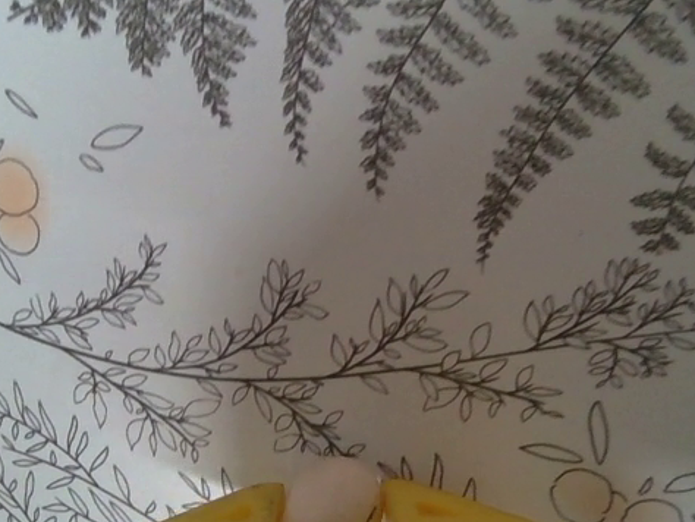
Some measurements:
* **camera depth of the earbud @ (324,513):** 81 mm
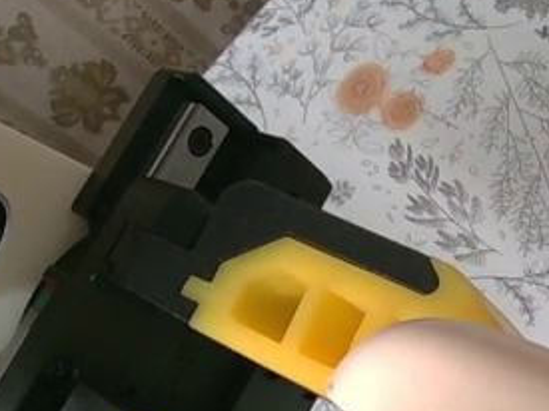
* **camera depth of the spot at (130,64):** 691 mm
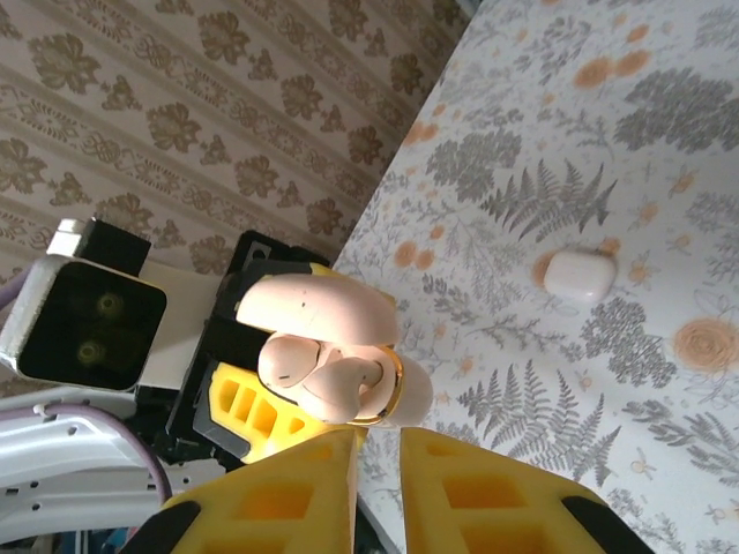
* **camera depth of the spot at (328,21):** 679 mm
